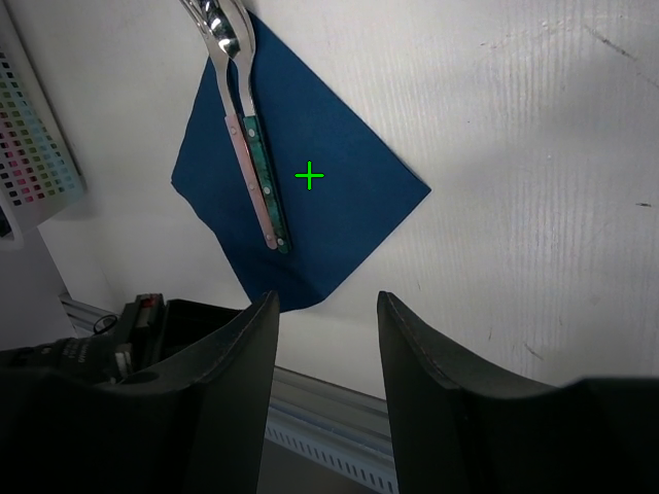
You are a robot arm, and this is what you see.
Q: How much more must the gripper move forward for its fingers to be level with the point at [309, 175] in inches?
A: approximately 6.2 in
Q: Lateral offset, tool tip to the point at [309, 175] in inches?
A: 0.6 in to the left
